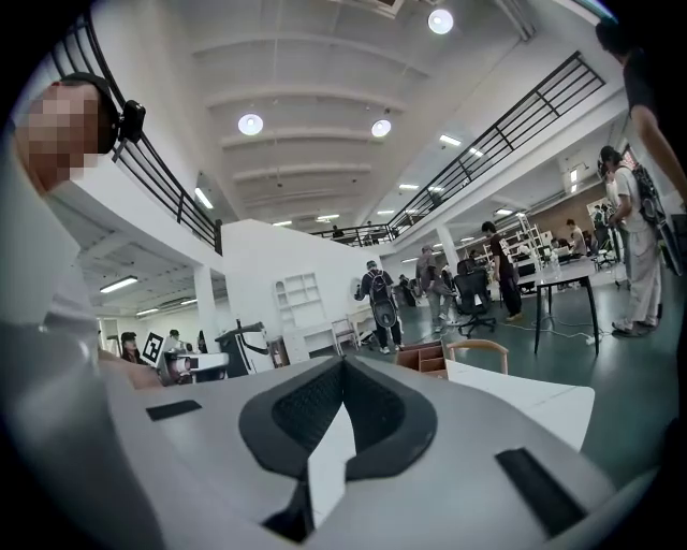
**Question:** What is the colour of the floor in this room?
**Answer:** Dark green

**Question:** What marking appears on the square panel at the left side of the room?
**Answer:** A black and white blocky pattern

**Question:** How far is the surface at (x=421, y=178) from the surface at (x=349, y=229)?
**Answer:** approx. 4.21 m

**Question:** In this image, which is closer: the box at (x=422, y=358) or the surface at (x=240, y=280)?
**Answer:** the box at (x=422, y=358)

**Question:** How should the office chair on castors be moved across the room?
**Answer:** Roll it slowly, avoiding the cables

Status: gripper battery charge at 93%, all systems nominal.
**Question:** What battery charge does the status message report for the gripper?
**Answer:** 93%

